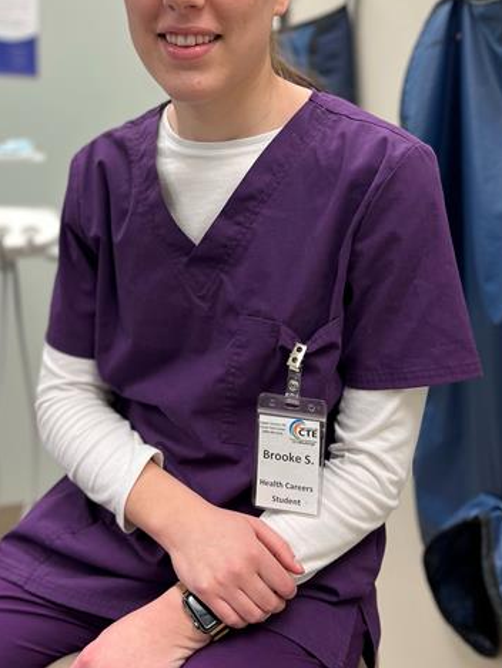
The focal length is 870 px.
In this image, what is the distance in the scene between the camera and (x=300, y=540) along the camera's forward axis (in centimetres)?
80

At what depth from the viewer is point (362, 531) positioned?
32.6 inches

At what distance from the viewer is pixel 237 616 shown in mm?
771

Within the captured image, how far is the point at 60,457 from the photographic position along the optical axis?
0.93 metres

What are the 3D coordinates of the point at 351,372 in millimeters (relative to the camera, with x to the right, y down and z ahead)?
(93, 35, 823)

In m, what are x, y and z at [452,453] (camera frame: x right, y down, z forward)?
(0.28, 0.16, 1.23)

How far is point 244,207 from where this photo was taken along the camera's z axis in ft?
2.77

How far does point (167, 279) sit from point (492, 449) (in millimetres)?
519

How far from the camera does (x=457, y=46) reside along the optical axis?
1136 mm

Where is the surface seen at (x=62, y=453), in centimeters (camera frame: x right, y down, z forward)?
(-20, 13, 93)

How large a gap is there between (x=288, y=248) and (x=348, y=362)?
122 mm

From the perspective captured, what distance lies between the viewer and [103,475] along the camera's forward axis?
88 centimetres

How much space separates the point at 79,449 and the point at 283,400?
0.24 meters

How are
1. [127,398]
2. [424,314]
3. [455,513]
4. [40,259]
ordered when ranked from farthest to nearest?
[40,259]
[455,513]
[127,398]
[424,314]

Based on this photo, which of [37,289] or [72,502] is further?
[37,289]

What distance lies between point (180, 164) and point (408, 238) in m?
0.26

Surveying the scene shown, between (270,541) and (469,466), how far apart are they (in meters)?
0.50

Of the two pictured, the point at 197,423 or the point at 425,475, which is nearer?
the point at 197,423

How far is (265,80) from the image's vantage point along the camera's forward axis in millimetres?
860

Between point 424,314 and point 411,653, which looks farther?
point 411,653

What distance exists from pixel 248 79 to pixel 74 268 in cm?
29

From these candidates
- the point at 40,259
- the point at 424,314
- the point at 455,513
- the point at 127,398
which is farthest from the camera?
the point at 40,259

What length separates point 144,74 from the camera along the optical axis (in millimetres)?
2092
